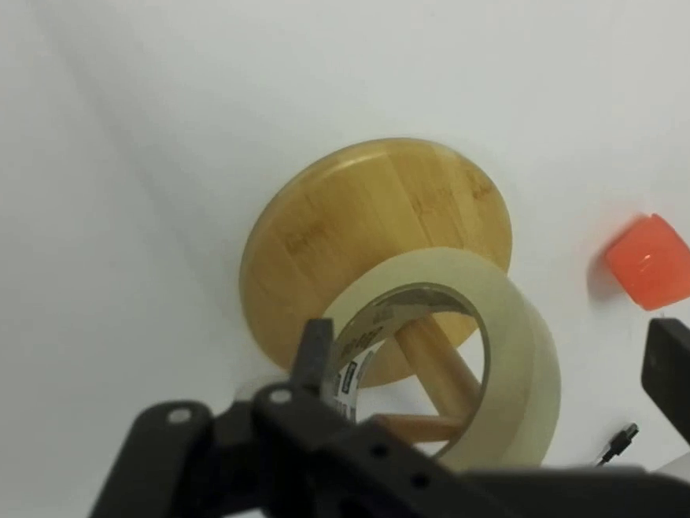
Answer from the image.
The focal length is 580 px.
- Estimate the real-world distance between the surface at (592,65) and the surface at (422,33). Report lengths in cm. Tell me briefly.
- Somewhere around 10.3 cm.
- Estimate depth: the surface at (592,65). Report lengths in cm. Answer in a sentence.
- I'd estimate 30.7 cm.
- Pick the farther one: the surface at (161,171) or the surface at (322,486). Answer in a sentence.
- I think the surface at (161,171).
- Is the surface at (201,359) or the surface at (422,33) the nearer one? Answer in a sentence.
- The surface at (422,33) is closest.
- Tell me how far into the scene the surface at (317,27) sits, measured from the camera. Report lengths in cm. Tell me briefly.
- Depth: 25.9 cm.
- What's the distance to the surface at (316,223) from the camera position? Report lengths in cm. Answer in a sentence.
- It's about 29.7 cm away.
